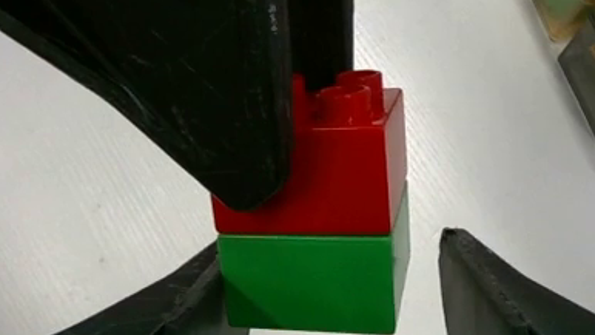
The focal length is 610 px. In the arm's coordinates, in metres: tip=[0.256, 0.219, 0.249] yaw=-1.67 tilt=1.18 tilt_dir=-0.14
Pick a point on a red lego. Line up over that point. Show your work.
Red lego: pixel (338, 165)
Where the gripper would land: (346, 240)
Error right in the image ≈ -0.005 m
Error up in the image ≈ 0.002 m
Image right, in the arm's axes = (cos(yaw), sin(yaw)) = (cos(-1.67), sin(-1.67)) = (-0.099, -0.995)
Image up, in the arm's axes = (-sin(yaw), cos(yaw)) = (0.995, -0.099)
Move = error right × image right + error up × image up = -0.005 × (-0.099, -0.995) + 0.002 × (0.995, -0.099) = (0.002, 0.005) m
Goal = tip + move = (0.256, 0.219) + (0.002, 0.005) = (0.258, 0.224) m
Length of the move = √(0.002² + 0.005²) = 0.005 m
Lined up before the move (within 0.02 m)? 0.005 < 0.02, so yes
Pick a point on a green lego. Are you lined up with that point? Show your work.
Green lego: pixel (313, 281)
Where the gripper would land: (346, 240)
Error right in the image ≈ -0.009 m
Error up in the image ≈ -0.015 m
Image right, in the arm's axes = (cos(yaw), sin(yaw)) = (cos(-1.67), sin(-1.67)) = (-0.099, -0.995)
Image up, in the arm's axes = (-sin(yaw), cos(yaw)) = (0.995, -0.099)
Move = error right × image right + error up × image up = -0.009 × (-0.099, -0.995) + (-0.015) × (0.995, -0.099) = (-0.014, 0.010) m
Goal = tip + move = (0.256, 0.219) + (-0.014, 0.010) = (0.242, 0.229) m
Length of the move = √((-0.014)² + 0.010²) = 0.017 m
Lined up (within 0.02 m)? 0.017 < 0.02, so yes
